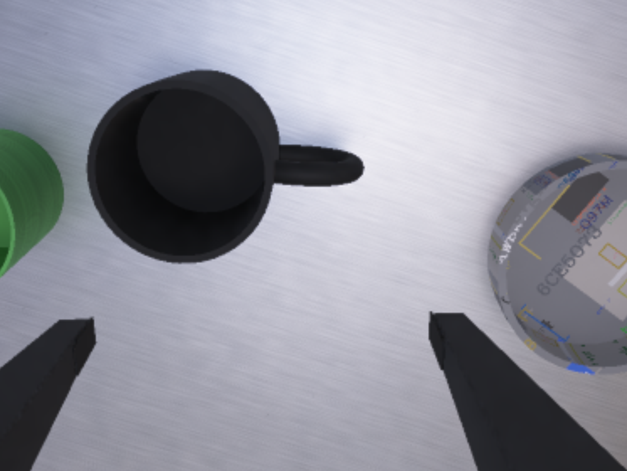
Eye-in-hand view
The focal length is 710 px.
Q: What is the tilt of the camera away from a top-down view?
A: approx. 17 degrees
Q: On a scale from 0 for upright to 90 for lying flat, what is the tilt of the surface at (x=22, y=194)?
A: approx. 2 degrees
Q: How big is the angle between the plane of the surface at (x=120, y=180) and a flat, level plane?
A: approx. 90 degrees
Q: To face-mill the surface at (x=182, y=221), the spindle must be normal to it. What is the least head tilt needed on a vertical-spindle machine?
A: approx. 89 degrees
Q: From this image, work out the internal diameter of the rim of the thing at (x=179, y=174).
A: approx. 68 mm
